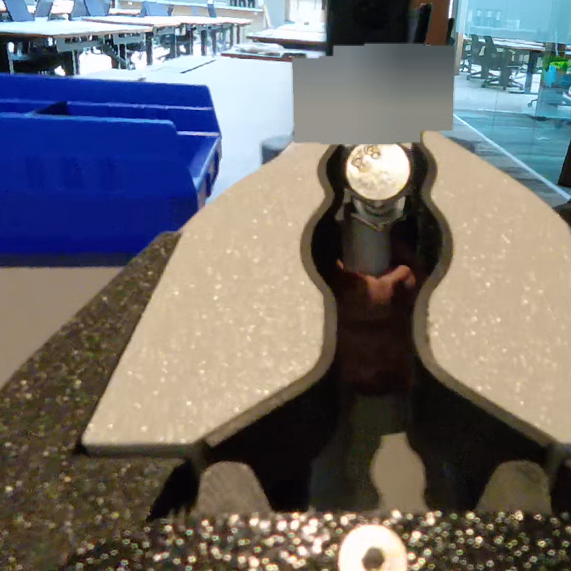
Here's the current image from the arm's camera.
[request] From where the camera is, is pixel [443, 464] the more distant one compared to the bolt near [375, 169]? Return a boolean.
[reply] True
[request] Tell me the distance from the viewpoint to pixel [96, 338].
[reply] Approximately 8.3 centimetres.
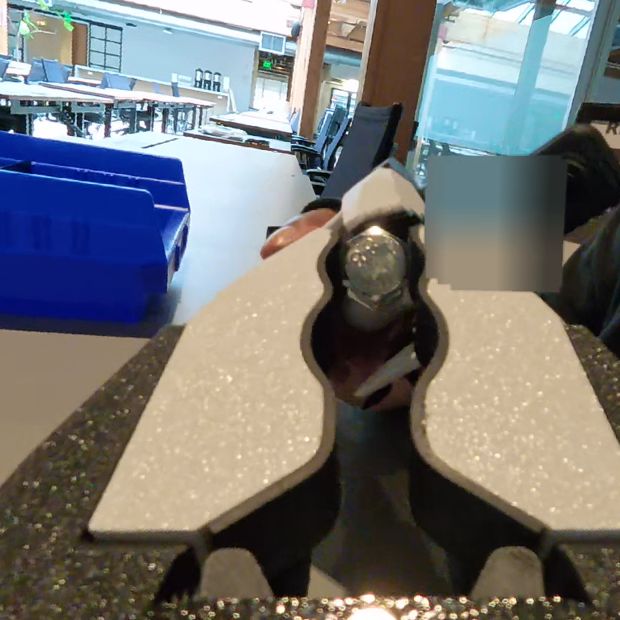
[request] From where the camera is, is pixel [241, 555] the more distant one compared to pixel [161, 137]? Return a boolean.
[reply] False
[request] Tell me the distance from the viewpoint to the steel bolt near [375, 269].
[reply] Approximately 12.2 centimetres.
